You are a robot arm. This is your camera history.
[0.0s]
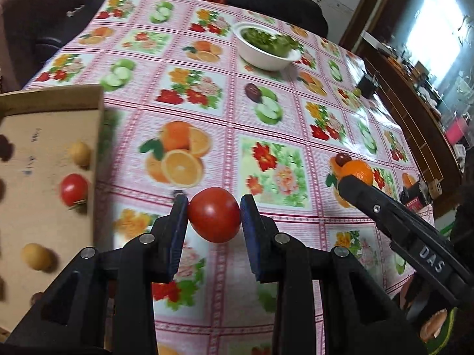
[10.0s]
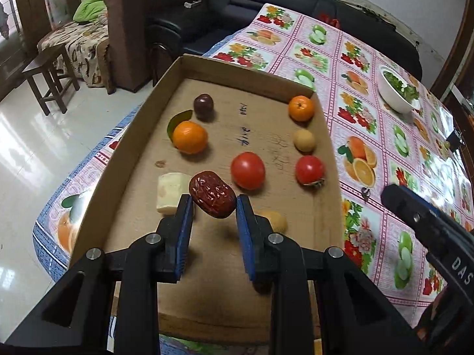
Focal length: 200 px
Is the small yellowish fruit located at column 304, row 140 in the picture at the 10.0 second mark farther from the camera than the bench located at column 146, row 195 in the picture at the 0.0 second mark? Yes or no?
yes

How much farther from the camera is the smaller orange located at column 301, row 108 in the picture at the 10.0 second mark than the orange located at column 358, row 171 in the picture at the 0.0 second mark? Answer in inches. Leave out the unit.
4.4

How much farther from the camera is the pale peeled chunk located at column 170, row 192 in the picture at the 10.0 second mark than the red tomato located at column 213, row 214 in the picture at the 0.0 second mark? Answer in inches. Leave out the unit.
1.7

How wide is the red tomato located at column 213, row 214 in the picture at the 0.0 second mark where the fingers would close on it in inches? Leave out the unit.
1.2

